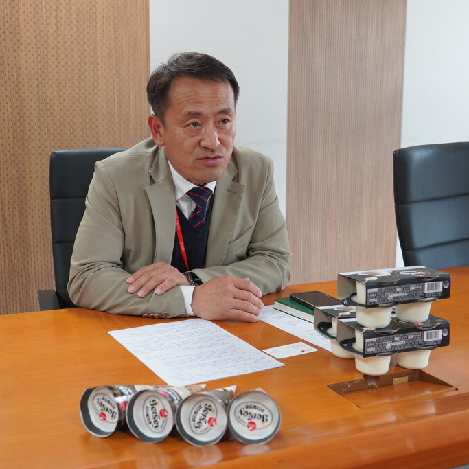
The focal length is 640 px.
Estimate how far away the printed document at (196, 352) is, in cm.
116.3
